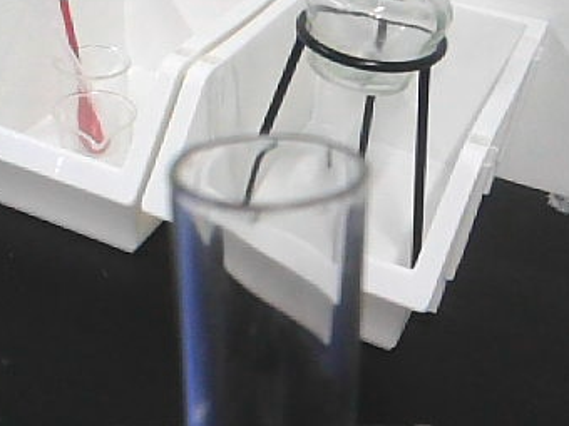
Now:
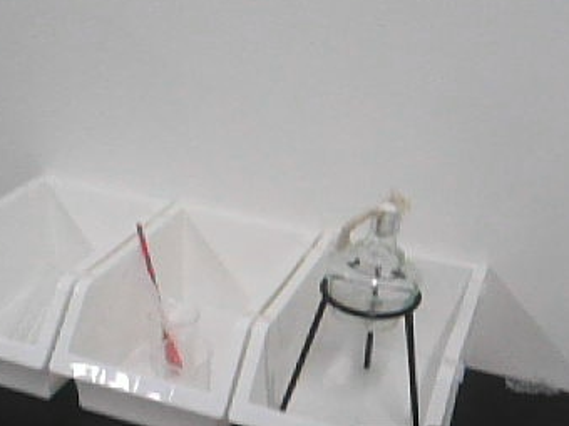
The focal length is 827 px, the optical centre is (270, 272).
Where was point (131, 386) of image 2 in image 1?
[12, 152]
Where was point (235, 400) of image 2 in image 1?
[153, 175]
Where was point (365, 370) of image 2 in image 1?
[358, 160]
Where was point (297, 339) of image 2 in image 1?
[261, 108]
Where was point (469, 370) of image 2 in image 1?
[500, 178]
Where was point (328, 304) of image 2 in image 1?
[306, 48]
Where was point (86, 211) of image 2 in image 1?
out of view
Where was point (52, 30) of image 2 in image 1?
out of view
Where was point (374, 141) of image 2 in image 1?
out of view
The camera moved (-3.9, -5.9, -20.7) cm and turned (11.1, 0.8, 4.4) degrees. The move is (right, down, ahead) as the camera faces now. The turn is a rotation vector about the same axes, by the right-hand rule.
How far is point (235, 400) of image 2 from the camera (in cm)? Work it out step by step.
Match in image 1: (153, 175)
Lens distortion: small
Corrected for the turn = (153, 175) rotated by (-11.1, -0.8, -4.4) degrees = (141, 345)
Shift in x = 141 - 235 = -94 px
Pixels from centre = 141 - 270 = -129 px
Depth = (focal length * move right - pixels from centre * move ahead) / shift = (827 * (-3.9) - (-129) * (-20.7)) / (-94) = (-3225.3 - 2670.3) / (-94) = -5895.6 / (-94) = 62.7 cm
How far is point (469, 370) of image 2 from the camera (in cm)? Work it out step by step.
Match in image 1: (500, 178)
Lens distortion: small
Corrected for the turn = (500, 178) rotated by (-11.1, -0.8, -4.4) degrees = (485, 322)
Shift in y = 322 - 370 = -48 px
Pixels from centre = 322 - 272 = 50 px
Depth = (focal length * move down - pixels from centre * move ahead) / shift = (827 * (-5.9) - 50 * (-20.7)) / (-48) = (-4879.3 - (-1035)) / (-48) = -3844.3 / (-48) = 80.1 cm
